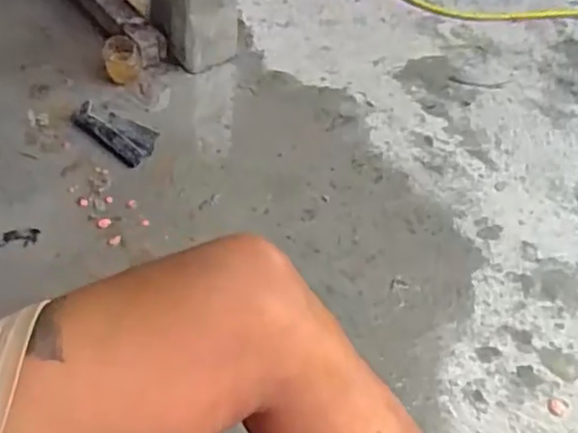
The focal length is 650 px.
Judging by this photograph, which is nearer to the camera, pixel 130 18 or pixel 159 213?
pixel 159 213

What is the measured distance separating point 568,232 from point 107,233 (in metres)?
0.668

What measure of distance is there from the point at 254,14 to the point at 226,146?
1.183ft

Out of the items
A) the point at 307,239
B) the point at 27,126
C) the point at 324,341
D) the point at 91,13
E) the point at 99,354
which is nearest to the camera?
the point at 99,354

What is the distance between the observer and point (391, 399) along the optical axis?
0.498 metres

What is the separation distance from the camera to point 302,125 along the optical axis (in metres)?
1.045

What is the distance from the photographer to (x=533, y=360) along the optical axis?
0.830 meters

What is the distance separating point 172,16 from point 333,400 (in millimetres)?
791

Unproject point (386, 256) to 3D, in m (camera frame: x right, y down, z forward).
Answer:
(0.134, 0.056, 0.907)

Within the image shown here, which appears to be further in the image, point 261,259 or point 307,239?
point 307,239

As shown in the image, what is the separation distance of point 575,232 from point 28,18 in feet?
3.347

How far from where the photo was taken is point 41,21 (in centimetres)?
119.1

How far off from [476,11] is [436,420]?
88.7cm

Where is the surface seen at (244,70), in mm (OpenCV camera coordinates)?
(-81, -260, 1145)

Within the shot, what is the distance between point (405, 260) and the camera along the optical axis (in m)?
0.901

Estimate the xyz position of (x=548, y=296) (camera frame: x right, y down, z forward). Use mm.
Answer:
(351, 109, 893)

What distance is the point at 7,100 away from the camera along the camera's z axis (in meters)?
1.061

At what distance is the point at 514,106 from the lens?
1.141m

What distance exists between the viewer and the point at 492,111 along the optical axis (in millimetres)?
1125

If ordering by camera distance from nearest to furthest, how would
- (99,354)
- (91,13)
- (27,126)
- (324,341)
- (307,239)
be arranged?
(99,354)
(324,341)
(307,239)
(27,126)
(91,13)

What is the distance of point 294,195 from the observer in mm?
961

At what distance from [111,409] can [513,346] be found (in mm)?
594

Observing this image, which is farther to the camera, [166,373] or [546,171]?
[546,171]
